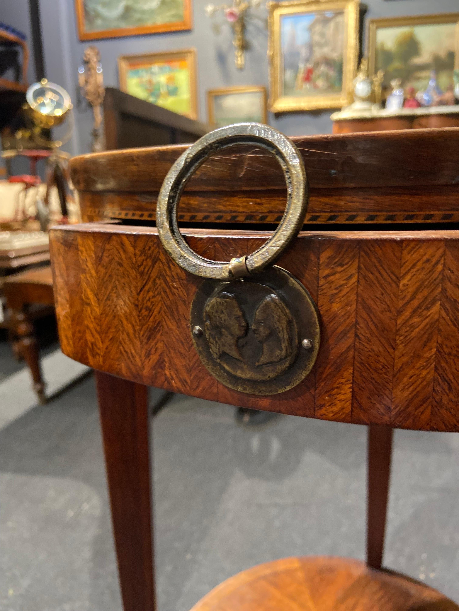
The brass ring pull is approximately 60 mm in width.
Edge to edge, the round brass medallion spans 50 mm.
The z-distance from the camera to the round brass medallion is 238 mm.
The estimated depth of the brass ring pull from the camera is 240 mm.
